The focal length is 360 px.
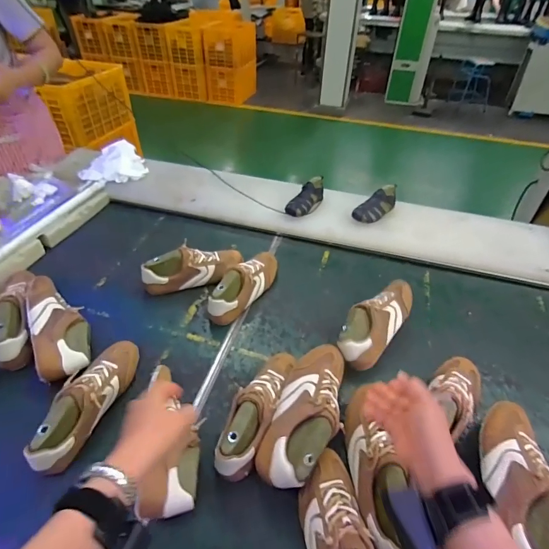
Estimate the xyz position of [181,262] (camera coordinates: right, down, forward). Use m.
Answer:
(-0.223, -0.029, 0.863)

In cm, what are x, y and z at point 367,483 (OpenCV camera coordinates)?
(13.6, 30.5, 52.7)

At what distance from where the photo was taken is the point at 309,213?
1094mm

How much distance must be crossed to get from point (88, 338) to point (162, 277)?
202 mm

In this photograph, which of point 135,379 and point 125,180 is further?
point 125,180

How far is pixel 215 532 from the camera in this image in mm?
538

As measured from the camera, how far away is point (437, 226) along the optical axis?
3.357 feet

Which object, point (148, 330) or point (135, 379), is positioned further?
point (148, 330)

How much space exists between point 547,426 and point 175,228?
1.01 meters

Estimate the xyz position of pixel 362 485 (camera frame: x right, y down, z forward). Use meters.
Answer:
(0.131, 0.314, 0.535)

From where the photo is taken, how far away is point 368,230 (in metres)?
1.05

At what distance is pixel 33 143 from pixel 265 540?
1314 millimetres

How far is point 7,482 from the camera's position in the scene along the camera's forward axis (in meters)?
0.58

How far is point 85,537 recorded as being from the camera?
0.30m

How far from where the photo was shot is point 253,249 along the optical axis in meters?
1.05

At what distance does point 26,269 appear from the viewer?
0.88m

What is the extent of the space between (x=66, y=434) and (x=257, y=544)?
340mm

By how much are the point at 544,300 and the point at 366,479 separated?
699mm

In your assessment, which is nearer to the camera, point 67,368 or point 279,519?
point 279,519

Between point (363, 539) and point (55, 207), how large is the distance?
3.581ft

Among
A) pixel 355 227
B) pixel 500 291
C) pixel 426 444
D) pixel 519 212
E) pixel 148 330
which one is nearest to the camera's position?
pixel 426 444

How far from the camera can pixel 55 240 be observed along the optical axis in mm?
1005

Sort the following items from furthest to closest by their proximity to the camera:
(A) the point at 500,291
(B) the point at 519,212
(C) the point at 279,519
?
(B) the point at 519,212 → (A) the point at 500,291 → (C) the point at 279,519
